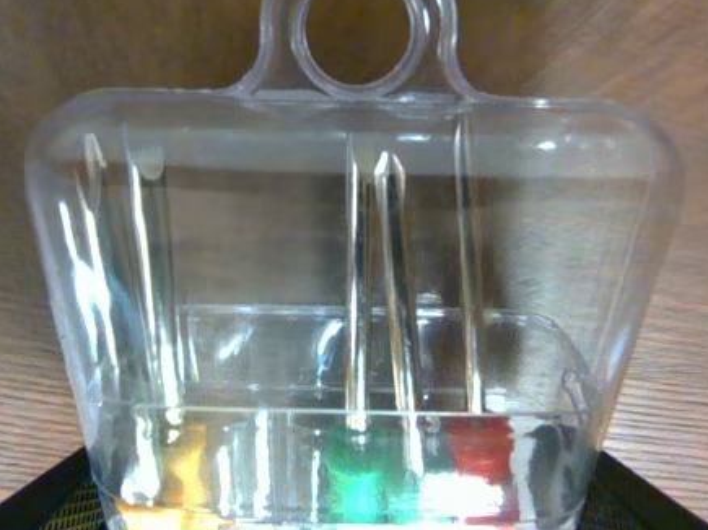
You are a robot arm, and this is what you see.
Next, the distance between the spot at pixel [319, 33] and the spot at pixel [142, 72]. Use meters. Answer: Looks like 0.025 m.
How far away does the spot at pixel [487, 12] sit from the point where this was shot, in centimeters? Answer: It's about 7.1 cm away.
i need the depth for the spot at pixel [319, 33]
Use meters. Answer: It's 0.071 m away.
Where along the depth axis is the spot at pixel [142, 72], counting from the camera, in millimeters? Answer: 71 mm or so.
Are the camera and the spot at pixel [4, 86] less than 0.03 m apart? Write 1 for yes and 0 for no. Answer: 0
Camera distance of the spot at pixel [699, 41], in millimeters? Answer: Looks like 76 mm.
